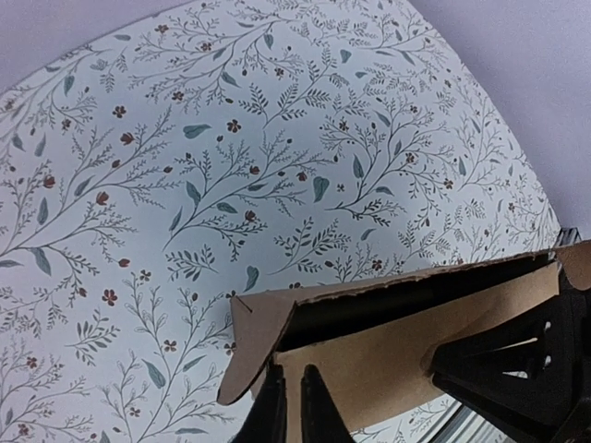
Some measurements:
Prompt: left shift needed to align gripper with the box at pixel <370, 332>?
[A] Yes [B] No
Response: B

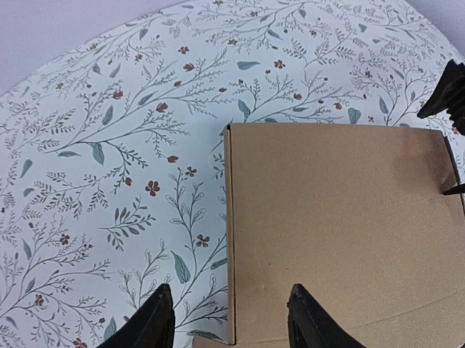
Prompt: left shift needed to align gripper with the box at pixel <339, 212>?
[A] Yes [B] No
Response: B

